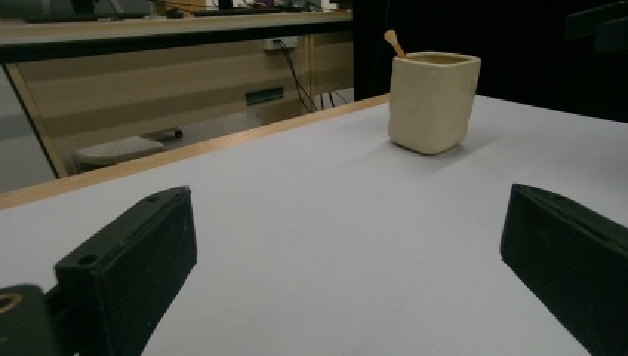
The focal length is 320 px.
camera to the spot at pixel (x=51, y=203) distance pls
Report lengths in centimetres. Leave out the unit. 31.5
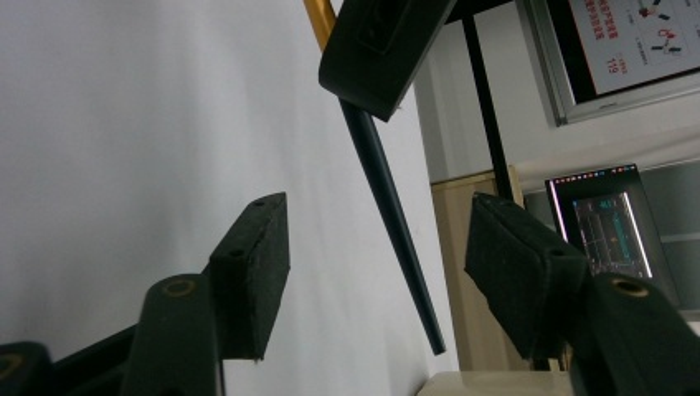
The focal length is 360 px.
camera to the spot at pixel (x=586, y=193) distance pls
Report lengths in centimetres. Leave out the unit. 161.7
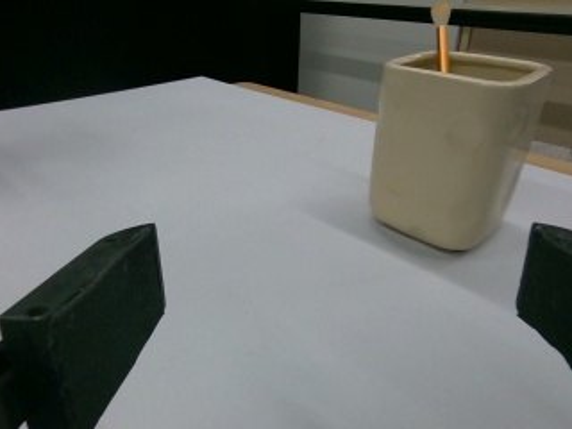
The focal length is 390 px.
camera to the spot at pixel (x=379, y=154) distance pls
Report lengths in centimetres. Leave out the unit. 24.5
